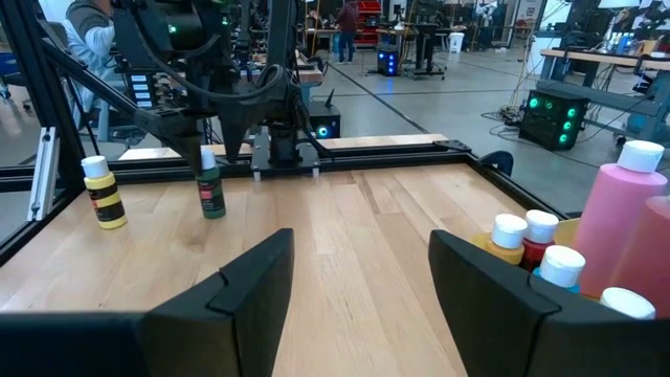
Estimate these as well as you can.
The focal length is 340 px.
Suppose the lens is sharp at the distance of the green paint bottle at column 210, row 189. Is the white cap at column 641, row 156 blurry from being behind the focus or in front of the focus?
In front of the focus.
In this photo, which edge of the white cap at column 641, row 156 faces toward the green paint bottle at column 210, row 189: right or left?
Left.
Suppose the white cap at column 641, row 156 gets flicked horizontally so it leaves the picture as soon as possible. Does it go left or right?
Right.
Which direction should the white cap at column 641, row 156 be pushed, toward the camera or away from the camera, so it ends up the same distance from the lens as the green paint bottle at column 210, row 189?
Away from the camera.
